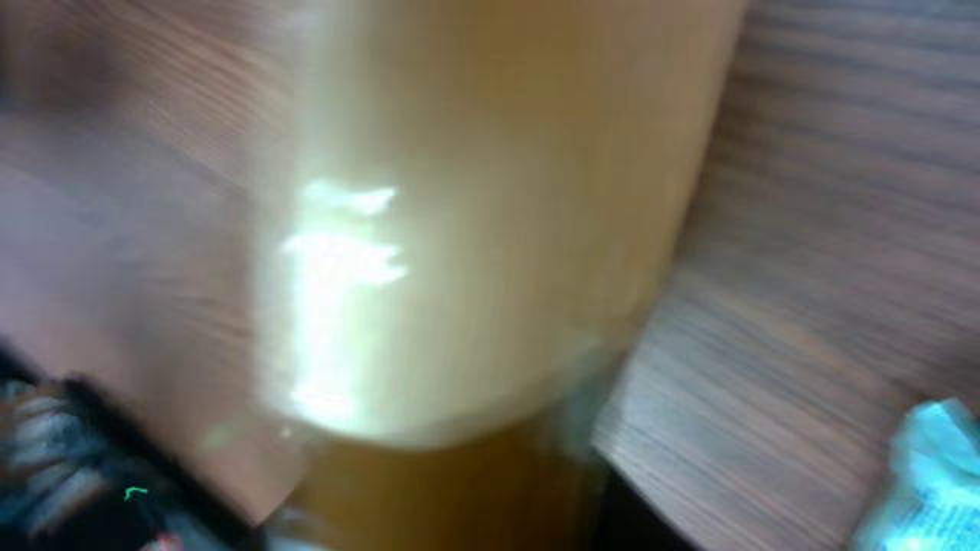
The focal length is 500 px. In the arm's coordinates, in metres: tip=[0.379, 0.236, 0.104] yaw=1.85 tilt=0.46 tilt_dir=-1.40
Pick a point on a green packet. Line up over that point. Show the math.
Green packet: pixel (924, 518)
Where the gripper would land: (618, 268)
Offset right in the image: about 0.097 m
Offset up in the image: about -0.047 m
Image right, in the arm's axes = (cos(yaw), sin(yaw)) = (cos(1.85), sin(1.85)) = (-0.276, 0.961)
Image up, in the arm's axes = (-sin(yaw), cos(yaw)) = (-0.961, -0.276)
Move = offset right * image right + offset up * image up = 0.097 * (-0.276, 0.961) + (-0.047) * (-0.961, -0.276) = (0.018, 0.106) m
Target = tip + move = (0.379, 0.236) + (0.018, 0.106) = (0.397, 0.342) m
Distance to move = sqrt(0.018^2 + 0.106^2) = 0.108 m
Lined up before moving (within 0.02 m)? 0.108 >= 0.02, so no
